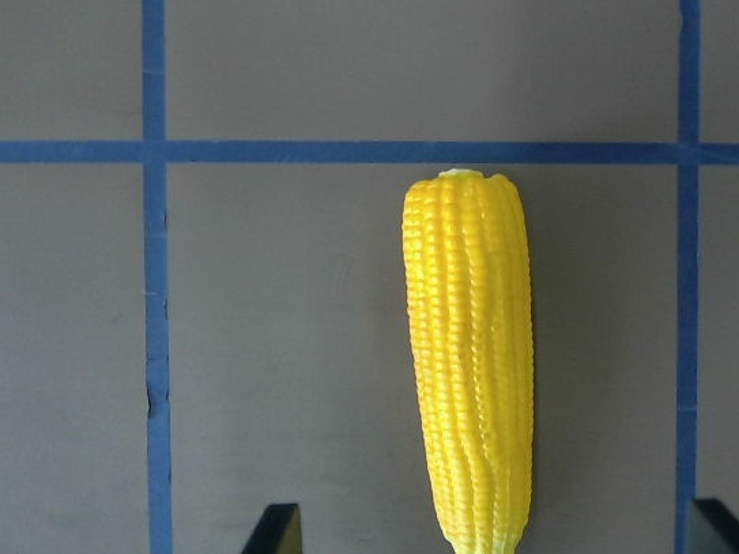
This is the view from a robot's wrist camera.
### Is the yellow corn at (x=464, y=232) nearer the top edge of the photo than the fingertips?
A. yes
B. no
A

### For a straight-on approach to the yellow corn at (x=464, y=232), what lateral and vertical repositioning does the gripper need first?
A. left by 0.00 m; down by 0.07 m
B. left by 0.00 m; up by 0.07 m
B

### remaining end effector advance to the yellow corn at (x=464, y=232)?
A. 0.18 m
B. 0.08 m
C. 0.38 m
B

